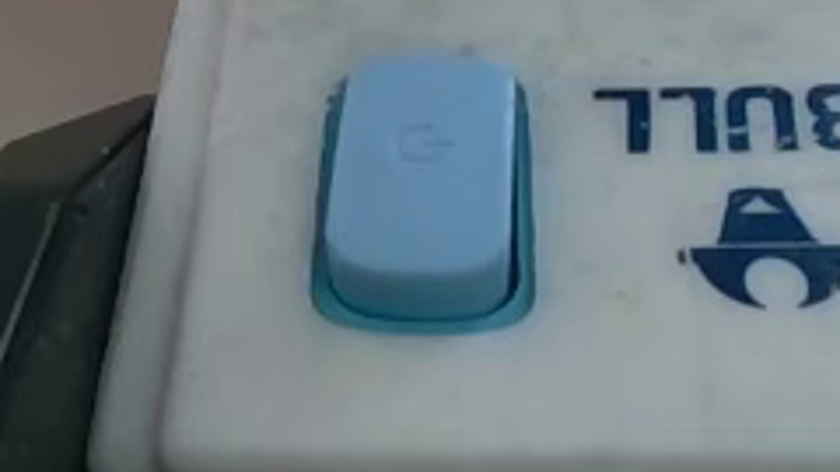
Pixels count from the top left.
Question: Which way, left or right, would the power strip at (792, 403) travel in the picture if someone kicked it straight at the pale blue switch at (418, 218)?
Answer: left

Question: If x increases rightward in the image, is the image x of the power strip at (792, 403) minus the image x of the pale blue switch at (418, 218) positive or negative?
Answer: positive

